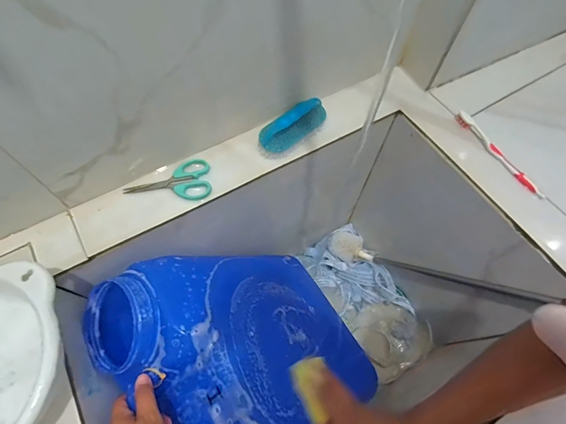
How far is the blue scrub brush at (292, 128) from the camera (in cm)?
51.5
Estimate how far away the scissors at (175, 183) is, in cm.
48.7
